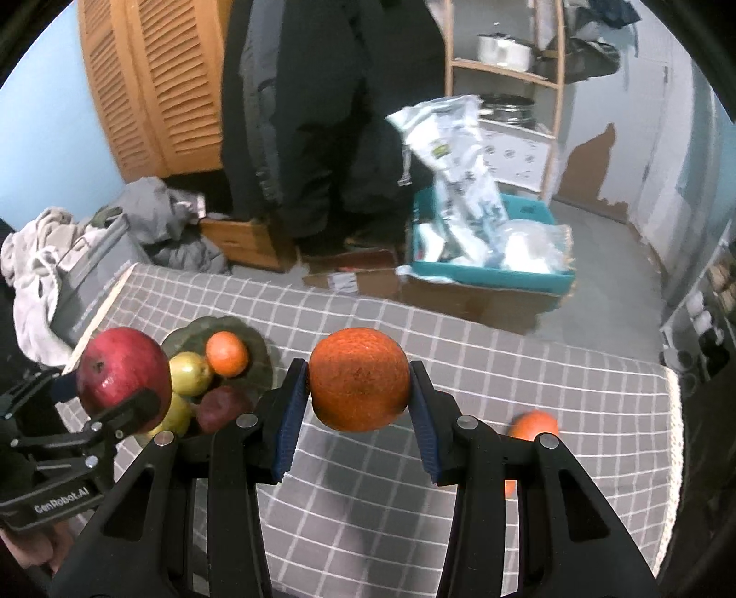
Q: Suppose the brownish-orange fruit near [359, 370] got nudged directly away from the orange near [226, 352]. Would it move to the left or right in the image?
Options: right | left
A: right
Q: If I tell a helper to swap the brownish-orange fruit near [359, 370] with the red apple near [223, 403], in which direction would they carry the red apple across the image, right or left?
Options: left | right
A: right
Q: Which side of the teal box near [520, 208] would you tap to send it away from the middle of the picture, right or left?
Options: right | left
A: left
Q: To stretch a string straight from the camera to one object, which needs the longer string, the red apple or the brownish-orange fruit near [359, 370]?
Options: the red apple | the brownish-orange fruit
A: the red apple
